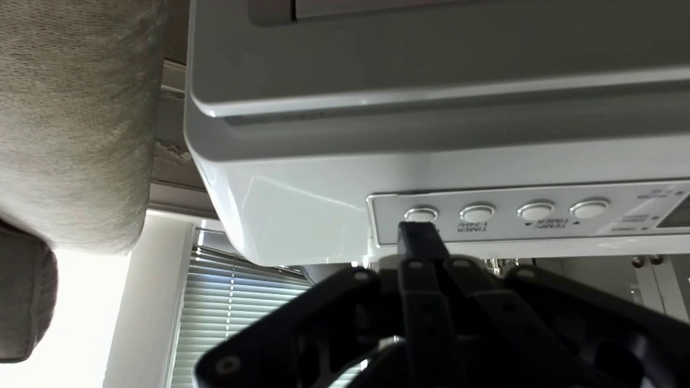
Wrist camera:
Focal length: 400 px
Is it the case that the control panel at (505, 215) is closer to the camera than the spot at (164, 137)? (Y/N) Y
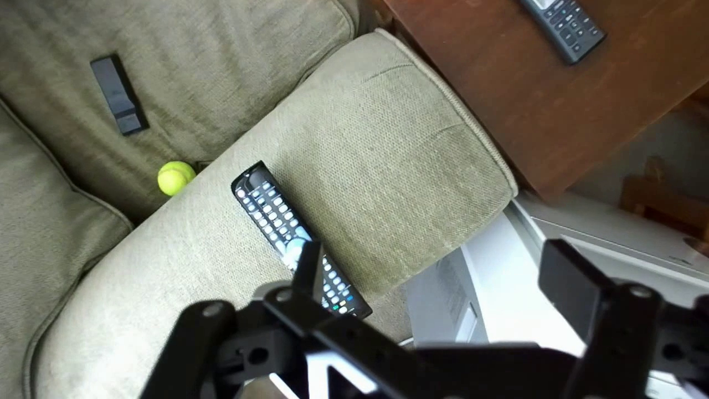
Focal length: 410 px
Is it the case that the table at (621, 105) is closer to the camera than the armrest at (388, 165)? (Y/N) N
